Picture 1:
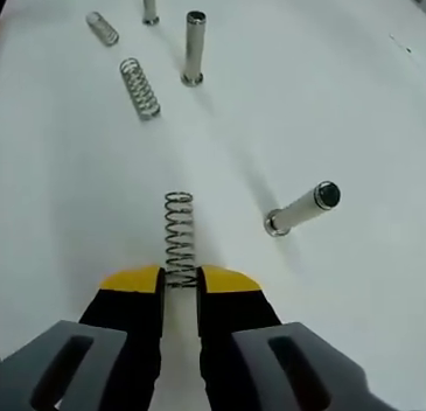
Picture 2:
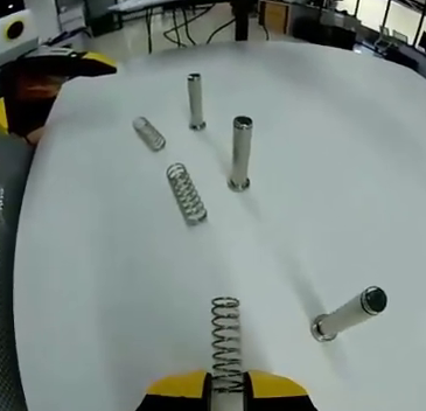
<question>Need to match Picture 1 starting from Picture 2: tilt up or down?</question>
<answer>down</answer>
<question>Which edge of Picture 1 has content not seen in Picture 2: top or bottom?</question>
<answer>bottom</answer>
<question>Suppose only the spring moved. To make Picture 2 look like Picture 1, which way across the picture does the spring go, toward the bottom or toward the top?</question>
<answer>toward the top</answer>
